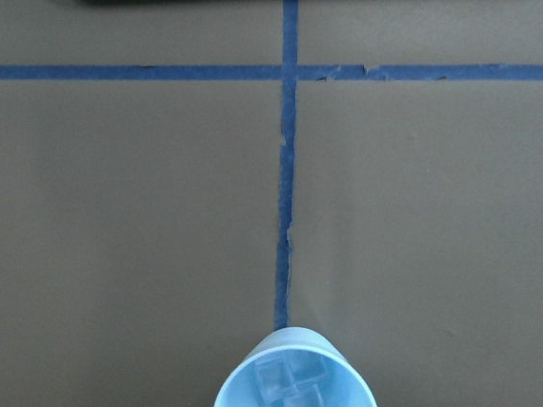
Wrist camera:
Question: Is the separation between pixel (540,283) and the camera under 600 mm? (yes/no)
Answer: Yes

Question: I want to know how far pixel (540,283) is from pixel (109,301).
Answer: About 276 mm apart.

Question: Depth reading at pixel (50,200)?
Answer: Maybe 296 mm.

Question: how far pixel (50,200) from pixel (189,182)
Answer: Somewhere around 95 mm.

